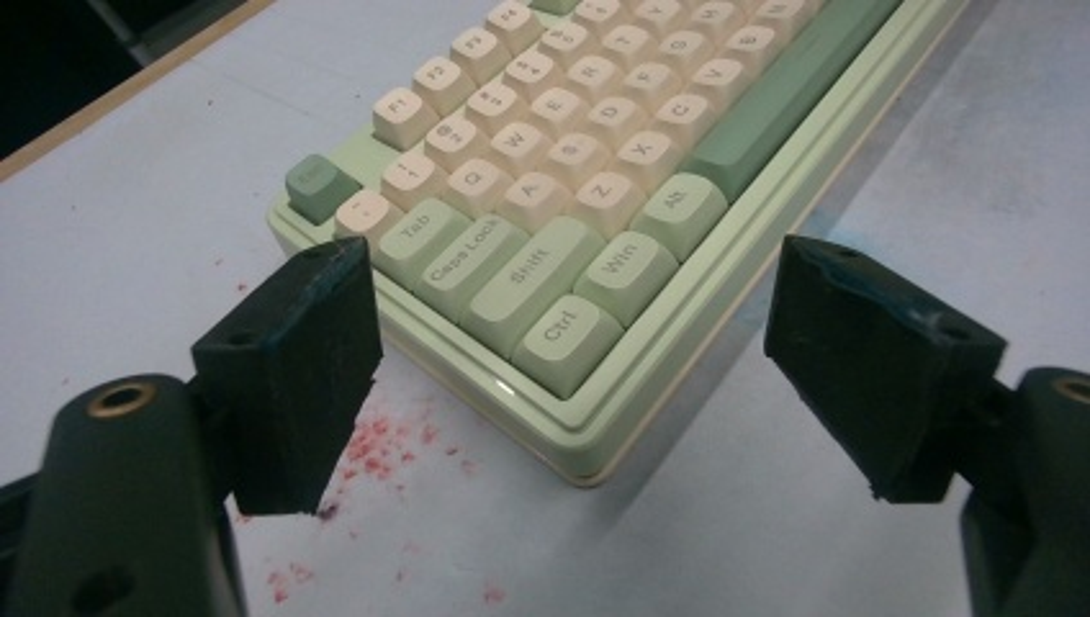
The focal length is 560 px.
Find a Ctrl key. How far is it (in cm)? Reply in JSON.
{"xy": [566, 338], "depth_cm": 12.9}
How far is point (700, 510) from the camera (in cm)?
12.7
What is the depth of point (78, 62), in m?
1.289
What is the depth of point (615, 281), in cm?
13.4
